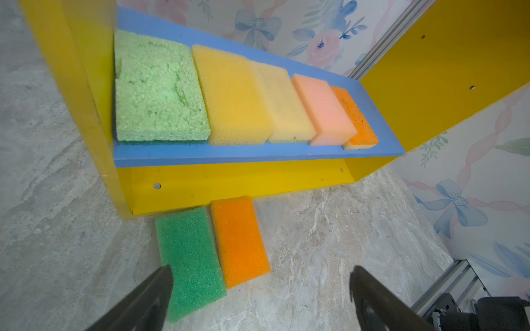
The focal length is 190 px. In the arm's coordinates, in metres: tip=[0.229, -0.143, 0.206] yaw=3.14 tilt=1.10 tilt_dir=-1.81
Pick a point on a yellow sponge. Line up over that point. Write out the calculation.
Yellow sponge: at (293, 129)
Where the gripper would land: (198, 292)
Gap right in the picture ≈ 0.061 m
Gap up in the picture ≈ 0.151 m
Picture right, in the arm's axes = (cos(yaw), sin(yaw)) = (cos(3.14), sin(3.14)) = (-1.000, 0.002)
Picture up, in the arm's axes = (-sin(yaw), cos(yaw)) = (-0.002, -1.000)
Move = gap right * picture right + gap up * picture up = 0.061 * (-1.000, 0.002) + 0.151 * (-0.002, -1.000) = (-0.061, -0.151) m
Goal = tip + move = (0.229, -0.143) + (-0.061, -0.151) = (0.168, -0.294) m
Distance to move = sqrt((-0.061)^2 + (-0.151)^2) = 0.163 m
Lined up already (within 0.02 m)? 0.163 >= 0.02, so no
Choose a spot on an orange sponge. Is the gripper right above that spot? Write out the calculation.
Orange sponge: at (365, 139)
Where the gripper would land: (198, 292)
Gap right in the picture ≈ 0.199 m
Gap up in the picture ≈ 0.185 m
Picture right, in the arm's axes = (cos(yaw), sin(yaw)) = (cos(3.14), sin(3.14)) = (-1.000, 0.002)
Picture up, in the arm's axes = (-sin(yaw), cos(yaw)) = (-0.002, -1.000)
Move = gap right * picture right + gap up * picture up = 0.199 * (-1.000, 0.002) + 0.185 * (-0.002, -1.000) = (-0.199, -0.185) m
Goal = tip + move = (0.229, -0.143) + (-0.199, -0.185) = (0.030, -0.328) m
Distance to move = sqrt((-0.199)^2 + (-0.185)^2) = 0.272 m
Lined up (within 0.02 m)? 0.272 >= 0.02, so no
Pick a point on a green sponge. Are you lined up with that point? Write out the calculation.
Green sponge: at (161, 111)
Where the gripper would land: (198, 292)
Gap right in the picture ≈ -0.075 m
Gap up in the picture ≈ 0.117 m
Picture right, in the arm's axes = (cos(yaw), sin(yaw)) = (cos(3.14), sin(3.14)) = (-1.000, 0.002)
Picture up, in the arm's axes = (-sin(yaw), cos(yaw)) = (-0.002, -1.000)
Move = gap right * picture right + gap up * picture up = -0.075 * (-1.000, 0.002) + 0.117 * (-0.002, -1.000) = (0.075, -0.117) m
Goal = tip + move = (0.229, -0.143) + (0.075, -0.117) = (0.304, -0.260) m
Distance to move = sqrt(0.075^2 + (-0.117)^2) = 0.139 m
Lined up (within 0.02 m)? 0.139 >= 0.02, so no
